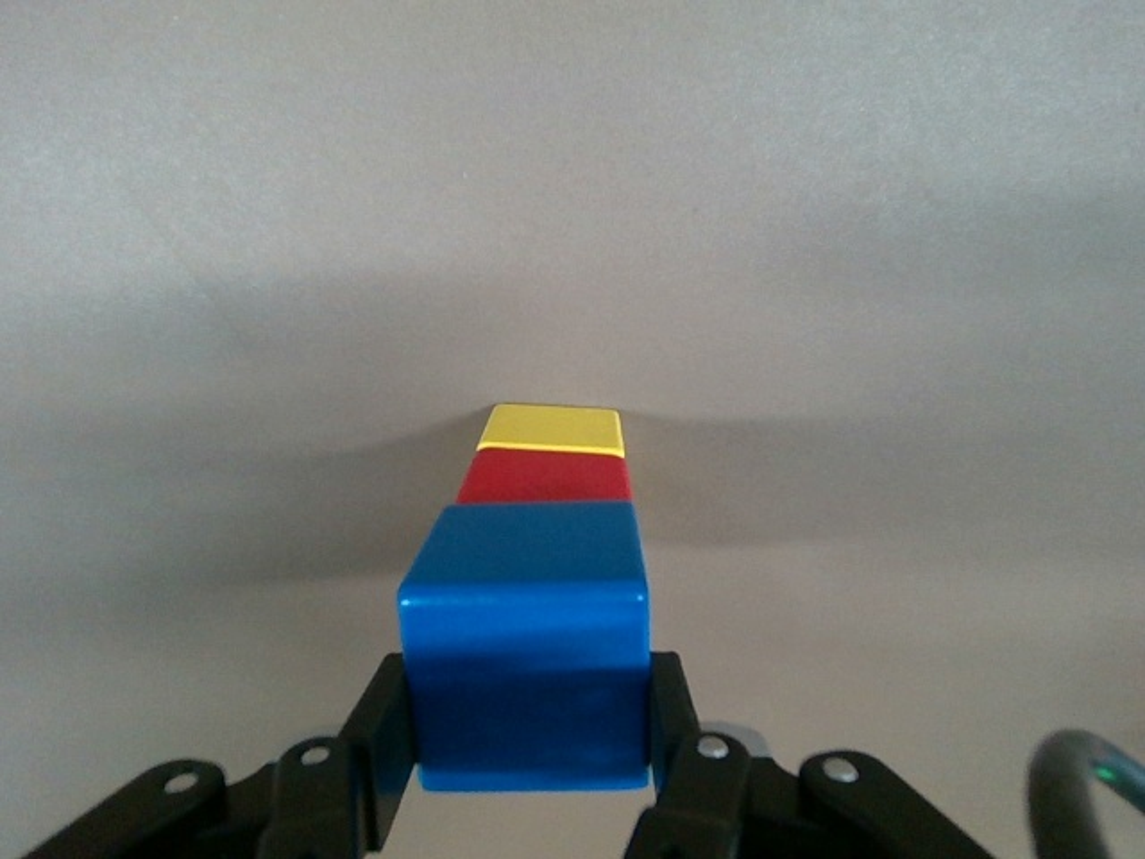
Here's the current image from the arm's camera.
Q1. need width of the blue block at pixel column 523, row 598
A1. 4.9 cm

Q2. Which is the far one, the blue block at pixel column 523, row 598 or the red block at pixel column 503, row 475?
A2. The red block

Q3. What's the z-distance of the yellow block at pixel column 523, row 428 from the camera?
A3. 24.5 cm

